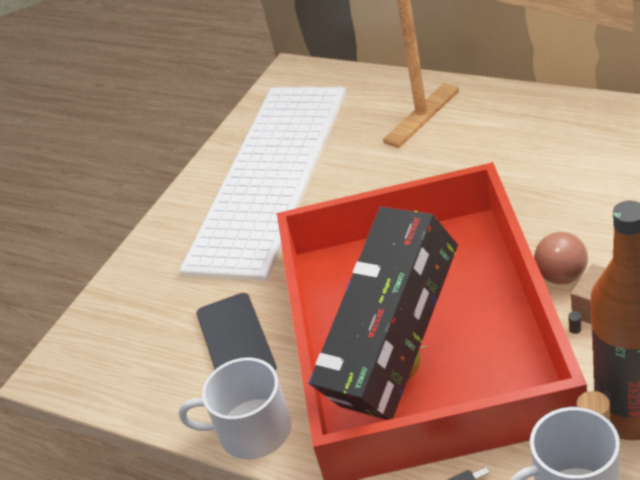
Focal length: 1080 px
Query: I'm checking: the surface at <577, 66> further than 3.8 m from the camera?
Result: no
Query: Of the two, the mug located at <243, 397> and the keyboard located at <264, 185>, which one is farther back?
Result: the keyboard
Query: Tell me the distance from the viewpoint to the phone located at <233, 331>.
Result: around 1.41 m
Query: If you measured from the camera, would the surface at <507, 367> or the surface at <365, 97> be closer?
Result: the surface at <507, 367>
